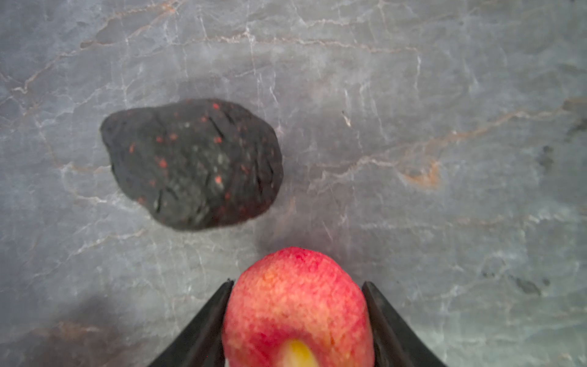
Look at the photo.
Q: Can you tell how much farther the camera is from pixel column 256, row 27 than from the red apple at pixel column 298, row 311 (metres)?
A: 0.055 m
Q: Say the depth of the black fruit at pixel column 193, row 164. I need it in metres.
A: 0.067 m
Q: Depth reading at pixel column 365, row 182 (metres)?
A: 0.110 m
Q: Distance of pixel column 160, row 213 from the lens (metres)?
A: 0.071 m
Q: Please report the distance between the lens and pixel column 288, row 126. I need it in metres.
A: 0.117 m
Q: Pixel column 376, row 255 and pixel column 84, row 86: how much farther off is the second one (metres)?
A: 0.033 m
